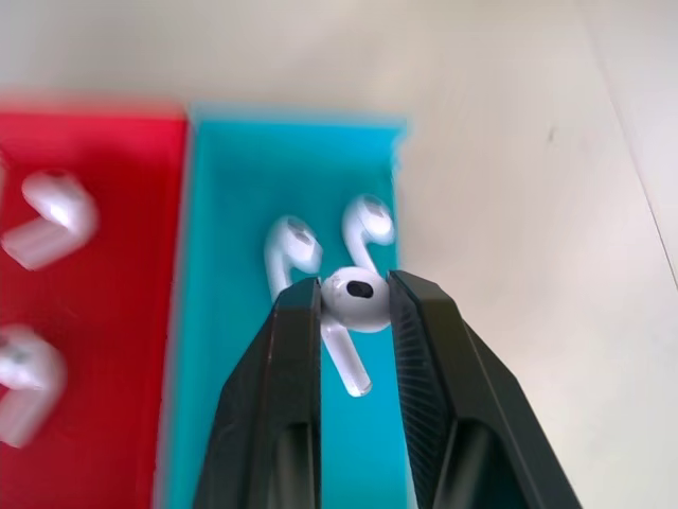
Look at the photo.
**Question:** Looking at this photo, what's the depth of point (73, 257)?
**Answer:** About 6.2 inches.

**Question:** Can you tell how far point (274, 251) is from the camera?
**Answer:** 6.1 inches.

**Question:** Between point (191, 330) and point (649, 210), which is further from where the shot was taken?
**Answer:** Looks like point (649, 210).

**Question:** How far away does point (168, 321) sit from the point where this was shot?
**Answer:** It's 5.9 inches away.

